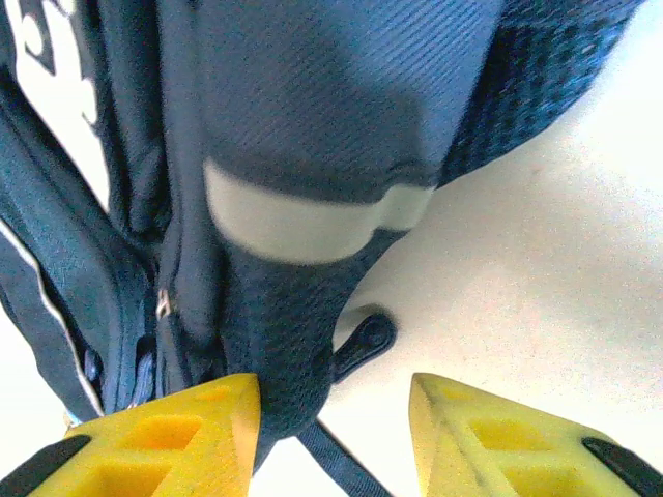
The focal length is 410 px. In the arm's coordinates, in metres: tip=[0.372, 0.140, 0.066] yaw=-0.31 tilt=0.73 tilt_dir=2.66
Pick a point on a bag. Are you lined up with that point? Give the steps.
Bag: pixel (275, 140)
Going straight down, the gripper lands at: (445, 310)
Gap right in the image ≈ -0.002 m
Gap up in the image ≈ 0.057 m
Image right, in the arm's axes = (cos(yaw), sin(yaw)) = (cos(-0.31), sin(-0.31)) = (0.952, -0.305)
Image up, in the arm's axes = (-sin(yaw), cos(yaw)) = (0.305, 0.952)
Move = gap right · image right + gap up · image up = -0.002 · (0.952, -0.305) + 0.057 · (0.305, 0.952) = (0.015, 0.055) m
Goal = tip + move = (0.372, 0.140) + (0.015, 0.055) = (0.387, 0.195) m
Distance to move = √(0.015² + 0.055²) = 0.057 m
Lined up (within 0.02 m)? 0.057 ≥ 0.02, so no
